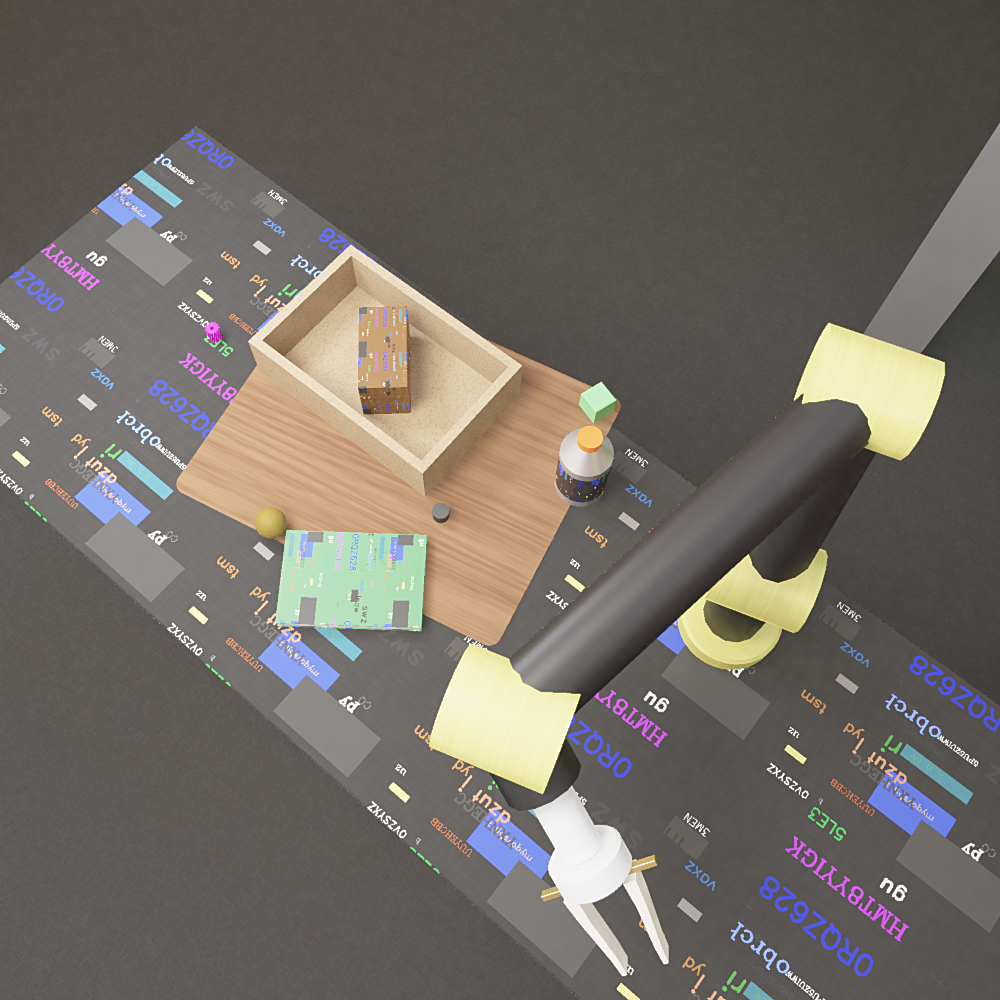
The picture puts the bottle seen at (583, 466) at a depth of 1.2 m.
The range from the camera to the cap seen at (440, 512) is 1.3 m.
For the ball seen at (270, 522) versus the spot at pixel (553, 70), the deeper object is the spot at pixel (553, 70).
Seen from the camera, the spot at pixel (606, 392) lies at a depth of 1.4 m.
